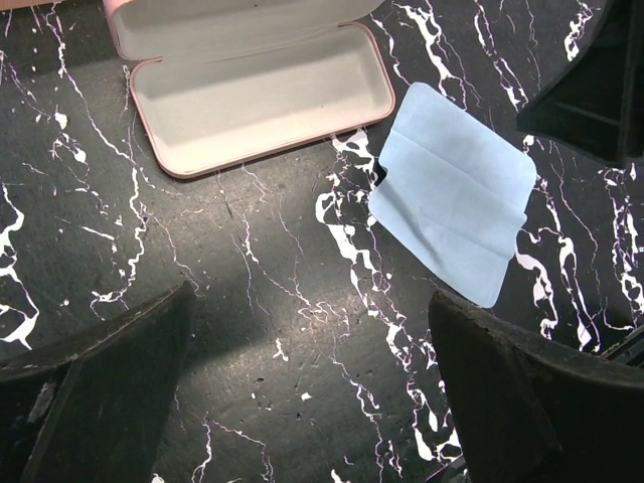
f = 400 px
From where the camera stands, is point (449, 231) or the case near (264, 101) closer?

case near (264, 101)

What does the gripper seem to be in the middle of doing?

It seems to be working with a cloth and an open glasses case, perhaps to put the cloth into the case.

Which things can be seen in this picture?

An open pink case, a light blue cloth, dark gripper fingers and a black surface with white marbling are in view.

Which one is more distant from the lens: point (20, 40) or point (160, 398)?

point (20, 40)

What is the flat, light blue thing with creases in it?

It is a small cloth, like the kind used to clean glasses.

